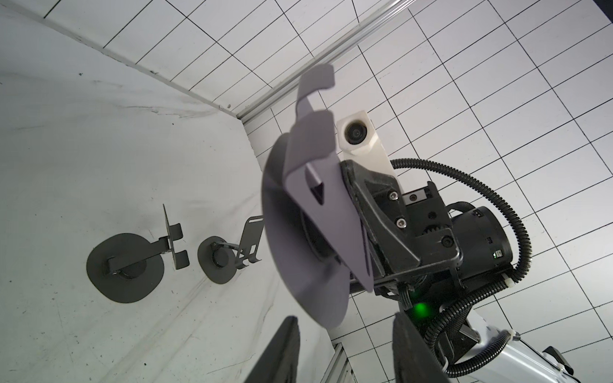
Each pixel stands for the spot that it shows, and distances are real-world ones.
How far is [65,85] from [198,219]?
0.841ft

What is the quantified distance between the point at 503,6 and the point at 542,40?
0.128 m

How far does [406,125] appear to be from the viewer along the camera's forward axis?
2.131 ft

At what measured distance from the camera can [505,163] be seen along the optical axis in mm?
553

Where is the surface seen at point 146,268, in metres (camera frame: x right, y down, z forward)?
(-0.214, 0.098, 0.368)

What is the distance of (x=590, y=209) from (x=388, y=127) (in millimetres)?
490

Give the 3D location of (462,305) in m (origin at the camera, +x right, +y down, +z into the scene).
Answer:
(0.140, 0.096, 0.209)

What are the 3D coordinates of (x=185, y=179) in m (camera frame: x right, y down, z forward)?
(-0.228, -0.022, 0.506)

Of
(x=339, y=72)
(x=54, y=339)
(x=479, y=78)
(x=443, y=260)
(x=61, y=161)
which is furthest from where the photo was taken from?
(x=339, y=72)

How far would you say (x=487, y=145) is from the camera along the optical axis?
570 millimetres

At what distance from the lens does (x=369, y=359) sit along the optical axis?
664 millimetres

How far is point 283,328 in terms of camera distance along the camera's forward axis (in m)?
0.086

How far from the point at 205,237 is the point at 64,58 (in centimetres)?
32.8

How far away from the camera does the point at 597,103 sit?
0.482 metres

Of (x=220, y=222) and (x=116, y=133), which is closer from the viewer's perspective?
(x=116, y=133)

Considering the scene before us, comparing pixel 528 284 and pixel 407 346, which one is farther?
pixel 528 284

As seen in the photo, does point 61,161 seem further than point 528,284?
No

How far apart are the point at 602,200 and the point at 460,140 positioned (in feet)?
1.048

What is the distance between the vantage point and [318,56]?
74.1 cm

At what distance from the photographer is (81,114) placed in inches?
15.59

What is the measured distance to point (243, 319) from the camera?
18.41 inches

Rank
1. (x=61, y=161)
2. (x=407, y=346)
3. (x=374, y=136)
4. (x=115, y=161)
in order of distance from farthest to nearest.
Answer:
(x=115, y=161), (x=61, y=161), (x=374, y=136), (x=407, y=346)

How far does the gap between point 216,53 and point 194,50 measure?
0.163 feet
